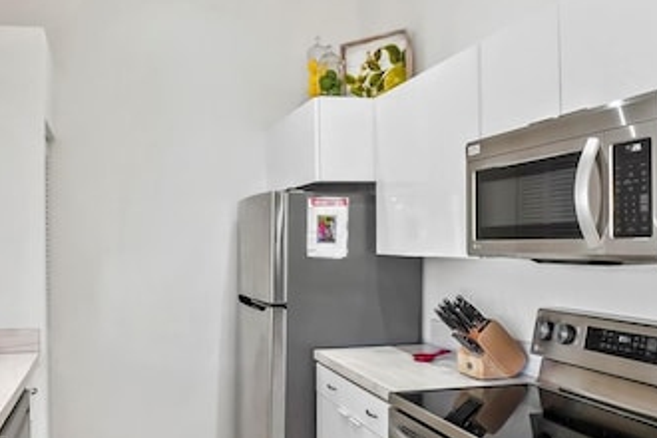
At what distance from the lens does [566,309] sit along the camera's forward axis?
7.20ft

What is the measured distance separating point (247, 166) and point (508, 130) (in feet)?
6.45

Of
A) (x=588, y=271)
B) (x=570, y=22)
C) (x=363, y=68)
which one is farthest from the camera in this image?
(x=363, y=68)

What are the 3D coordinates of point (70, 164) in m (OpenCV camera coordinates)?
(-1.44, -0.30, 3.33)

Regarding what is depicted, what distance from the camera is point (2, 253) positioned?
2.71m

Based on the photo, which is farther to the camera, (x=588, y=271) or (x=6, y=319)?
(x=6, y=319)

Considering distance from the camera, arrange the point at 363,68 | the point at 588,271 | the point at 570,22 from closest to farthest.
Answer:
the point at 570,22 < the point at 588,271 < the point at 363,68

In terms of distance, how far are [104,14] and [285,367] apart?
2.20 metres

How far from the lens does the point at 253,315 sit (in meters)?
3.08

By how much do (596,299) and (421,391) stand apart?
1.99ft

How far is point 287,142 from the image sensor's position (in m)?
3.23

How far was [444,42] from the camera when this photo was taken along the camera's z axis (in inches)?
117

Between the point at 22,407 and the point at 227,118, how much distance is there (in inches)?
76.8

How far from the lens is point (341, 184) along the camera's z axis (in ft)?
10.0

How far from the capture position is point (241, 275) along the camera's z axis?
11.0 ft

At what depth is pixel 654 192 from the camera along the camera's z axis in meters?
1.44

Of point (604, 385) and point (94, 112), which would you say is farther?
point (94, 112)

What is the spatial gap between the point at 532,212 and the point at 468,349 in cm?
72

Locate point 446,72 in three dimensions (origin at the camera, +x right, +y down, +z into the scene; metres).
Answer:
(0.40, -0.52, 2.31)

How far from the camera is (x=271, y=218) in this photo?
2.83m

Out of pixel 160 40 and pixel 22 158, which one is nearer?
pixel 22 158

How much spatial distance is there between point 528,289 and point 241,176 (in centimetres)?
182

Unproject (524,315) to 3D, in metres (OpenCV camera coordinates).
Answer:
(0.69, 0.35, 2.41)
